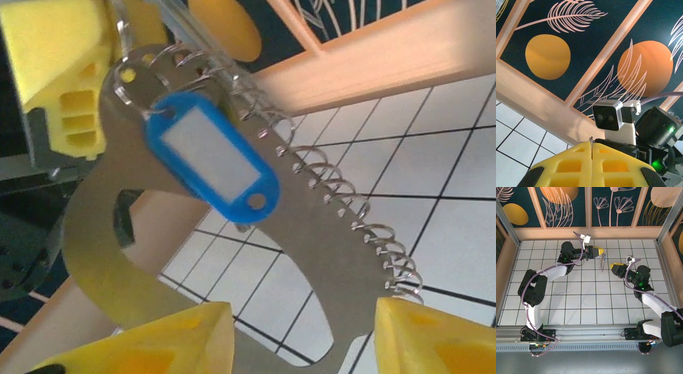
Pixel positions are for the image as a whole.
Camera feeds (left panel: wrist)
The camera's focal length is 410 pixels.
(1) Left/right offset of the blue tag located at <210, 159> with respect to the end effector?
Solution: left: 2.8 cm
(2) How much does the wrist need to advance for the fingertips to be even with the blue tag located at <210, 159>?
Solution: about 4.6 cm
